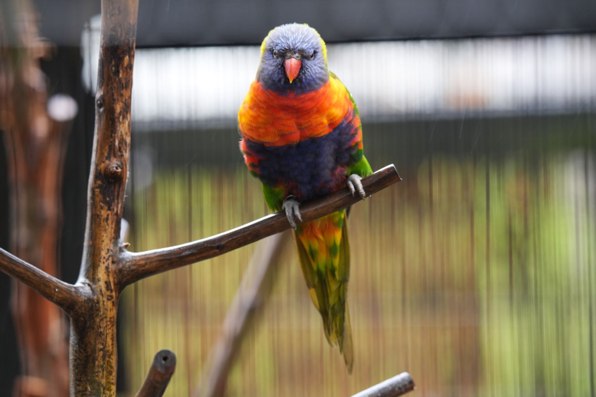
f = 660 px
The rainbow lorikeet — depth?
Approx. 51.2 cm
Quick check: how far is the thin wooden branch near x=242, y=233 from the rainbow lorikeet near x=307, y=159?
Approx. 9.9 cm
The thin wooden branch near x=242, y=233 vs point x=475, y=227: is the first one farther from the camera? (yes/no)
No
